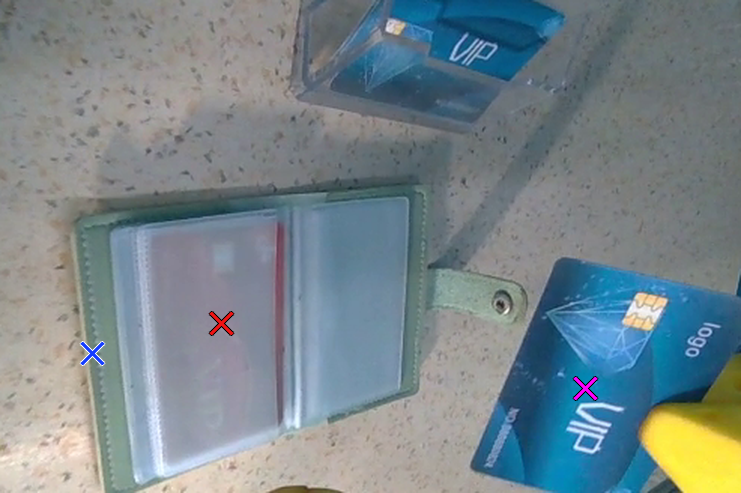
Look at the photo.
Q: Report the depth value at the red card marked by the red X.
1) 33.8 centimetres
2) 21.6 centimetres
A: 2
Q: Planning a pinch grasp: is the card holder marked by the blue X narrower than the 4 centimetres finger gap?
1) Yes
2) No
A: 2
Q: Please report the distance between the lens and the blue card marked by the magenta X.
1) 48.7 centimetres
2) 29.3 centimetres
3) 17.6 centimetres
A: 3
